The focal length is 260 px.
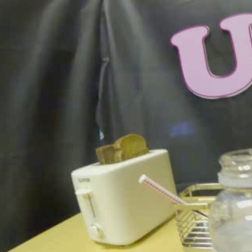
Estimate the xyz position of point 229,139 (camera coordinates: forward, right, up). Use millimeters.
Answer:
(748, 313, -44)

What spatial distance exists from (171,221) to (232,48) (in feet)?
1.972

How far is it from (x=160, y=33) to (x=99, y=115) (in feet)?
1.421

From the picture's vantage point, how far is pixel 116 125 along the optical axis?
1.082 meters

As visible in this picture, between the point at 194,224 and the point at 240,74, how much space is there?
1.843 feet

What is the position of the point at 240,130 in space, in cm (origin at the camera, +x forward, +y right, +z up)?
(72.2, 33.7, -1.1)

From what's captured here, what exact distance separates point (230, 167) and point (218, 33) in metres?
0.768

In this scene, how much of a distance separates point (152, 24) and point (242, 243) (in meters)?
0.994

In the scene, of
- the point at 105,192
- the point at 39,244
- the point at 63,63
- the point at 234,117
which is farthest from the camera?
the point at 63,63

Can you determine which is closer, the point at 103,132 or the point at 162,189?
the point at 162,189

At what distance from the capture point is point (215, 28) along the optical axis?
0.779 m

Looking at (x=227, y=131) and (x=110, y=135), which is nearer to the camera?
(x=227, y=131)

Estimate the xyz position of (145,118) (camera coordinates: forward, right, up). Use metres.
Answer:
(0.974, 0.073, 0.029)

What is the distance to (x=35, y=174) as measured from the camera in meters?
0.870

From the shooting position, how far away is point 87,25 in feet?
3.655

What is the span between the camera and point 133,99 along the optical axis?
1011mm

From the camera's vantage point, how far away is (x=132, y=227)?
1.410ft

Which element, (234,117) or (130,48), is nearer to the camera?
(234,117)

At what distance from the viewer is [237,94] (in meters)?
0.726

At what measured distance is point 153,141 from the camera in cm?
95.6

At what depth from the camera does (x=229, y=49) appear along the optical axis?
0.744 m

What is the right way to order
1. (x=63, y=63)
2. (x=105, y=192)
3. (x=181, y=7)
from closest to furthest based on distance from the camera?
(x=105, y=192) < (x=181, y=7) < (x=63, y=63)

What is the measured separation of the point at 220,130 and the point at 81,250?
56.2 centimetres
